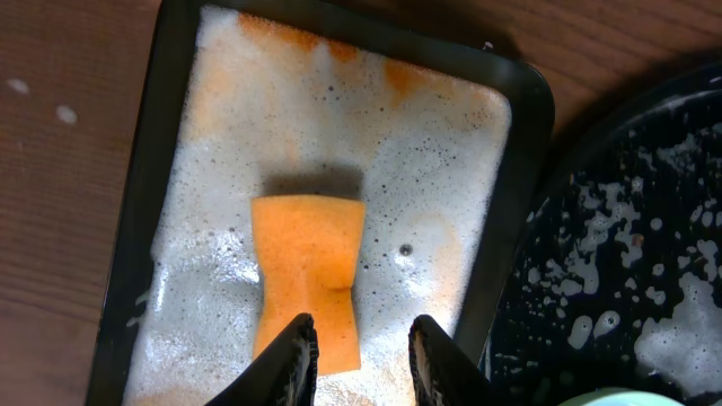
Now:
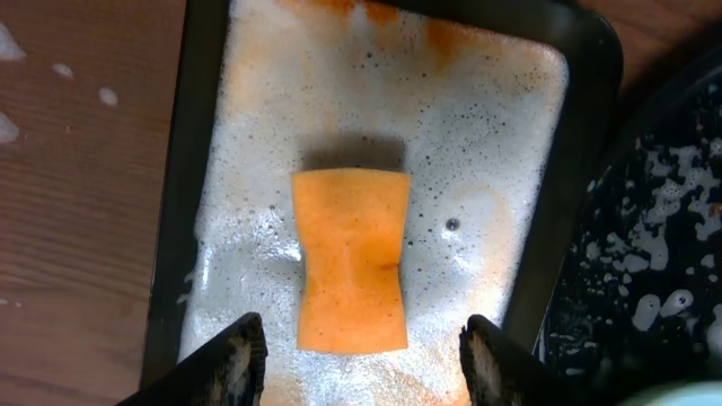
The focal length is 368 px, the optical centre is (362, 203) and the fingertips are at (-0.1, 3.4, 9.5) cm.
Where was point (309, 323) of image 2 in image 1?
[265, 344]
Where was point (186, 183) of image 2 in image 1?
[145, 204]
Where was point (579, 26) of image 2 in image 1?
[518, 76]
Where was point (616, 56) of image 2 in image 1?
[549, 103]
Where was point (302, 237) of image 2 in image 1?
[261, 260]
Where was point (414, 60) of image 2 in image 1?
[373, 95]
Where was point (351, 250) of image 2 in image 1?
[307, 274]
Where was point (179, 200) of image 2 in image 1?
[137, 221]
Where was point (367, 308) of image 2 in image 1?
[321, 330]
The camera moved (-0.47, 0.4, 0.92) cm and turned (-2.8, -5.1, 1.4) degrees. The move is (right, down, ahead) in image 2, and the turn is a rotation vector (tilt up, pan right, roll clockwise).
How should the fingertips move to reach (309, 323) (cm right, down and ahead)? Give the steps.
In image 1: (265, 344)
Lens distortion: small
Corrected for the turn = (265, 344) rotated by (2.8, 5.1, -1.4) degrees = (304, 323)
Shift in x = 304 - 309 = -5 px, too small to triangulate
Estimated depth ≈ 18.2 cm
Right of the camera = (x - centre x) × depth / focal length = (309 - 362) × 18.2 / 368 = -2.6 cm
Down from the camera = (y - centre y) × depth / focal length = (323 - 203) × 18.2 / 368 = 5.9 cm
From the fingertips = (right, down, depth) - fingertips = (-2.6, 5.9, 18.2) - (-0.1, 3.4, 9.5) = (-2.5, 2.5, 8.7) cm
Between the fingers? no
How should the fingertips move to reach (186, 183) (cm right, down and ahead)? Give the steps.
In image 1: (145, 204)
Lens distortion: small
Corrected for the turn = (145, 204) rotated by (2.8, 5.1, -1.4) degrees = (187, 191)
Shift in y = 191 - 183 = 8 px, too small to triangulate
Estimated depth ≈ 18.3 cm
Right of the camera = (x - centre x) × depth / focal length = (186 - 362) × 18.3 / 368 = -8.8 cm
Down from the camera = (y - centre y) × depth / focal length = (183 - 203) × 18.3 / 368 = -1.0 cm
From the fingertips = (right, down, depth) - fingertips = (-8.8, -1.0, 18.3) - (-0.1, 3.4, 9.5) = (-8.7, -4.4, 8.8) cm
Between the fingers? no
